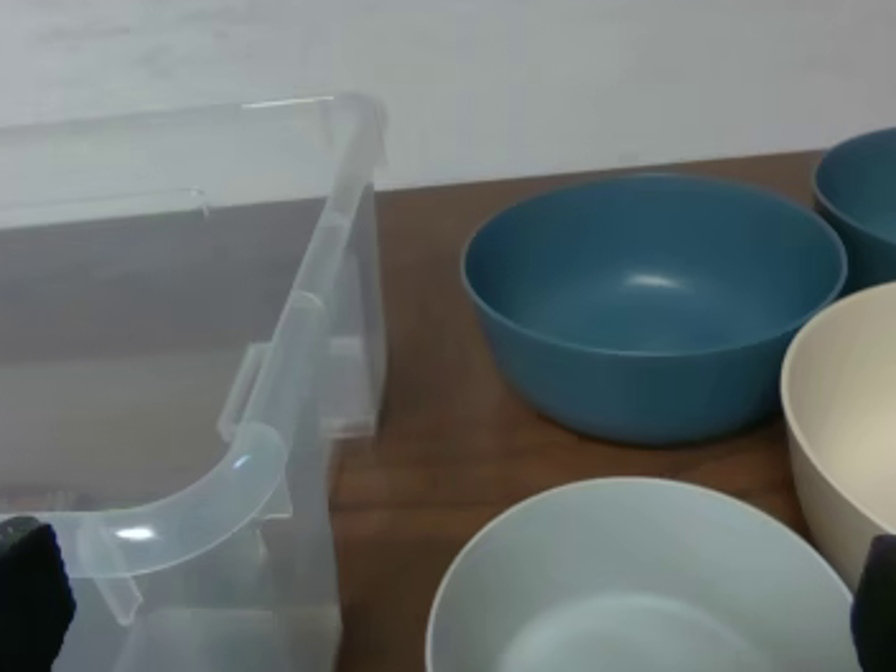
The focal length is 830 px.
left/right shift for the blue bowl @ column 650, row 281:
10.7 centimeters to the right
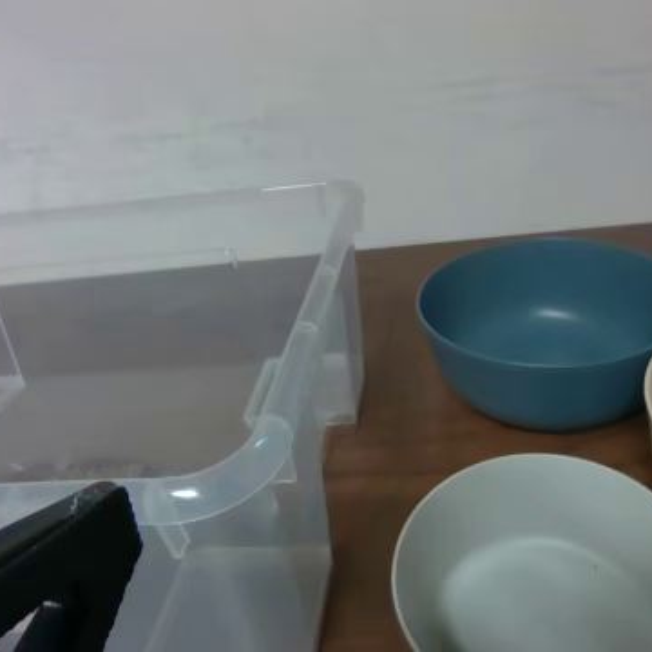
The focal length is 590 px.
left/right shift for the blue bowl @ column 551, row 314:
10.7 centimeters to the right
